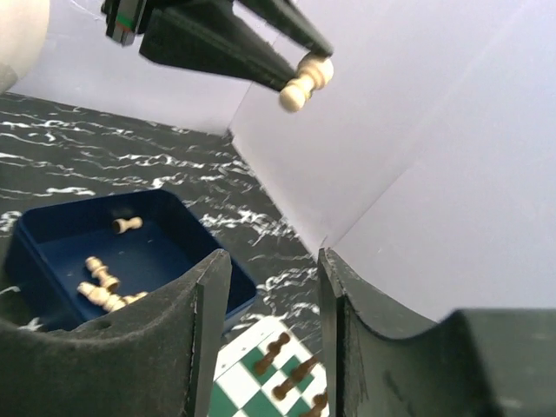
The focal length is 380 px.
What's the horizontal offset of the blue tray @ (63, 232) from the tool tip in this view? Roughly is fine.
Left by 9in
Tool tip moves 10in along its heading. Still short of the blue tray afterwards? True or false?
False
